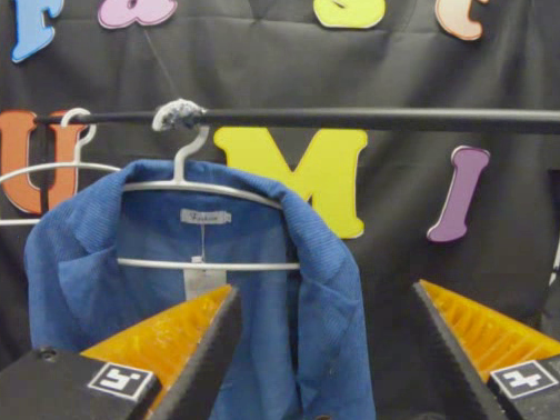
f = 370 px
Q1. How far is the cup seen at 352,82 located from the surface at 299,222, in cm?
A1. cup not found

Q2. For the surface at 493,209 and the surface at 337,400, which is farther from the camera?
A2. the surface at 493,209

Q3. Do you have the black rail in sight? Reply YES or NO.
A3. YES

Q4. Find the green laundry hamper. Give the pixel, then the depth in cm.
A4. no green laundry hamper in this image

